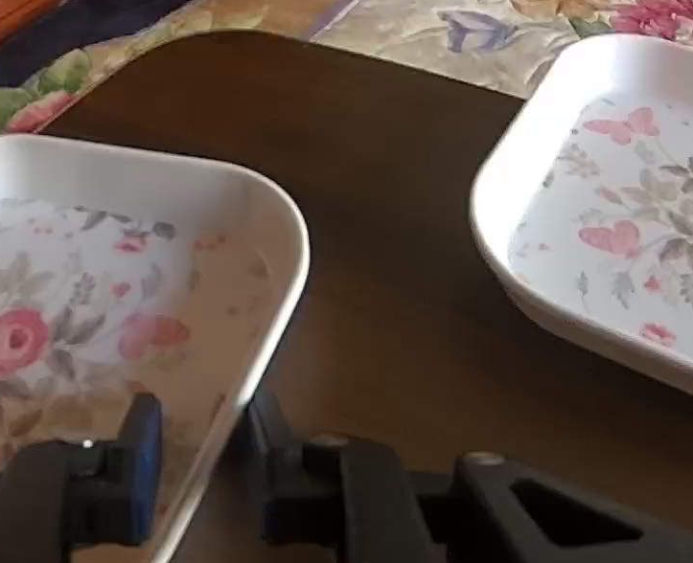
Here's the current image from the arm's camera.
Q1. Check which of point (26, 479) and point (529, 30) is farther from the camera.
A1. point (529, 30)

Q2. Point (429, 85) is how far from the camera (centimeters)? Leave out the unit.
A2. 26.7

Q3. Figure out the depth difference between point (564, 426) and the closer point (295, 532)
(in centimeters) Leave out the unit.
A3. 7.1

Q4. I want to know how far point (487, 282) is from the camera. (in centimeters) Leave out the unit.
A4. 20.0

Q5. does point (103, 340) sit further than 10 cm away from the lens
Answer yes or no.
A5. yes

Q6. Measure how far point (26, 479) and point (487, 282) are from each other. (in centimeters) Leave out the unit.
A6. 14.6

